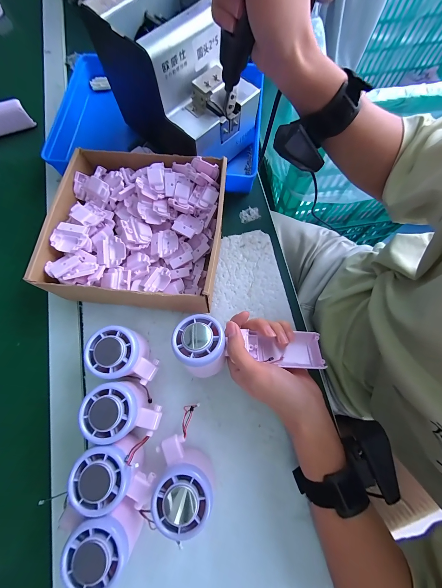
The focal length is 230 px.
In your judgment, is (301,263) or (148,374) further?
(301,263)

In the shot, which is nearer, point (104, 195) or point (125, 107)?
point (104, 195)

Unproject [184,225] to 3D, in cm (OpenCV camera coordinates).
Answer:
(-4.7, -9.0, 30.3)

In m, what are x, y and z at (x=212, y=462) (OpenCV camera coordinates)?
(-0.009, 0.193, 0.267)

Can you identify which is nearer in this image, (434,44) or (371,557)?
(371,557)

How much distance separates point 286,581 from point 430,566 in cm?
13.5

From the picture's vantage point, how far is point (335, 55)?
0.64 m

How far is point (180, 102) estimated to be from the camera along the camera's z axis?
0.30 meters

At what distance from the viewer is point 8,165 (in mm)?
450

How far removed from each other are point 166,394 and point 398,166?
395mm

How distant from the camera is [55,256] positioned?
0.919 feet

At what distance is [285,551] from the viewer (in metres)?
0.25

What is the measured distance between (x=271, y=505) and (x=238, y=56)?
475 millimetres

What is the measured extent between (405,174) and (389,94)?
156mm

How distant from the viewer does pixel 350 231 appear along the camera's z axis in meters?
0.76

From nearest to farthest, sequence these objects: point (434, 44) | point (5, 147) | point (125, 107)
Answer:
point (125, 107), point (5, 147), point (434, 44)

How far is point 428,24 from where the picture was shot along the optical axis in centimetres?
63.7

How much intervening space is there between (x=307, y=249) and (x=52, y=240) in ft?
1.44

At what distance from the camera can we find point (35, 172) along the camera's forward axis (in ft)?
1.58

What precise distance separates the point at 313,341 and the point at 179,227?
217 millimetres

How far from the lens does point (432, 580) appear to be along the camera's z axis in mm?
202

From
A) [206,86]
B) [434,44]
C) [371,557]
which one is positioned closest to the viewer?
[371,557]

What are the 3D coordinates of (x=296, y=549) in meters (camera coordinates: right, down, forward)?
(0.080, 0.269, 0.245)
